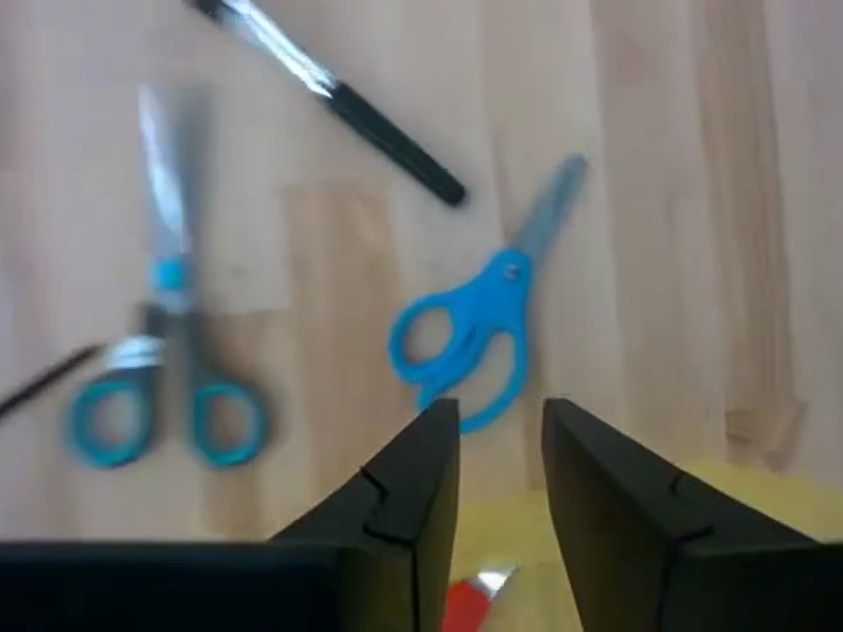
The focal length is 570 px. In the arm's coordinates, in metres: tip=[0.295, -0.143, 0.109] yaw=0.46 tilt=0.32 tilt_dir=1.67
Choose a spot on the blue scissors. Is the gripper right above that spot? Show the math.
Blue scissors: at (469, 320)
Where the gripper would land: (444, 354)
Offset right in the picture ≈ 0.010 m
Offset up in the picture ≈ 0.014 m
Picture right, in the arm's axes = (cos(yaw), sin(yaw)) = (cos(0.46), sin(0.46)) = (0.896, 0.444)
Picture up, in the arm's axes = (-sin(yaw), cos(yaw)) = (-0.444, 0.896)
Move = offset right × picture right + offset up × picture up = 0.010 × (0.896, 0.444) + 0.014 × (-0.444, 0.896) = (0.003, 0.017) m
Target = tip + move = (0.295, -0.143) + (0.003, 0.017) = (0.298, -0.126) m
Length of the move = √(0.003² + 0.017²) = 0.017 m
Lined up (within 0.02 m)? 0.017 < 0.02, so yes
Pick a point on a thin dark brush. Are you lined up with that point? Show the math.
Thin dark brush: at (346, 102)
Where the gripper would land: (444, 354)
Offset right in the picture ≈ -0.037 m
Offset up in the picture ≈ 0.098 m
Picture right, in the arm's axes = (cos(yaw), sin(yaw)) = (cos(0.46), sin(0.46)) = (0.896, 0.444)
Picture up, in the arm's axes = (-sin(yaw), cos(yaw)) = (-0.444, 0.896)
Move = offset right × picture right + offset up × picture up = -0.037 × (0.896, 0.444) + 0.098 × (-0.444, 0.896) = (-0.077, 0.071) m
Target = tip + move = (0.295, -0.143) + (-0.077, 0.071) = (0.218, -0.072) m
Length of the move = √((-0.077)² + 0.071²) = 0.105 m
Lined up (within 0.02 m)? 0.105 ≥ 0.02, so no
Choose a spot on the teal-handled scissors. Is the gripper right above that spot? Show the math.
Teal-handled scissors: at (197, 380)
Where the gripper would land: (444, 354)
Offset right in the picture ≈ -0.097 m
Offset up in the picture ≈ -0.009 m
Picture right, in the arm's axes = (cos(yaw), sin(yaw)) = (cos(0.46), sin(0.46)) = (0.896, 0.444)
Picture up, in the arm's axes = (-sin(yaw), cos(yaw)) = (-0.444, 0.896)
Move = offset right × picture right + offset up × picture up = -0.097 × (0.896, 0.444) + (-0.009) × (-0.444, 0.896) = (-0.083, -0.051) m
Target = tip + move = (0.295, -0.143) + (-0.083, -0.051) = (0.212, -0.194) m
Length of the move = √((-0.083)² + (-0.051)²) = 0.097 m
Lined up (within 0.02 m)? 0.097 ≥ 0.02, so no
